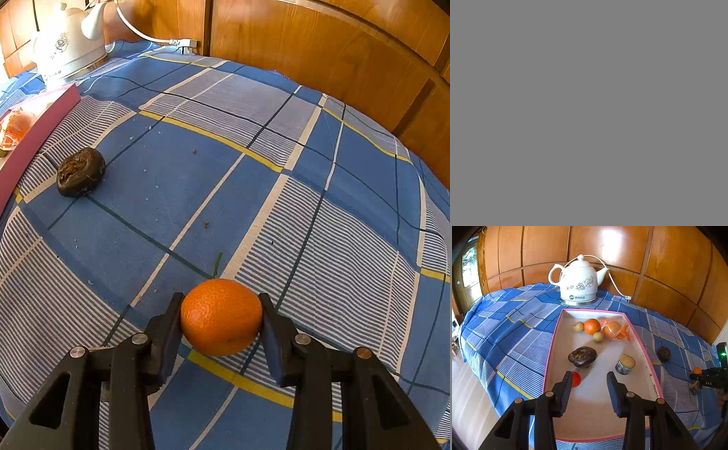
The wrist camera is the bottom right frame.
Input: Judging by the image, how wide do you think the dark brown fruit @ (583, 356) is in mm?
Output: 44 millimeters
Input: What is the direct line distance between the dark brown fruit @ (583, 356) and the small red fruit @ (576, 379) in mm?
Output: 39 millimeters
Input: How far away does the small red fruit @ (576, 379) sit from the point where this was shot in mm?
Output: 156 millimeters
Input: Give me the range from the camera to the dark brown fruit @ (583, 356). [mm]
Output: 174 millimeters
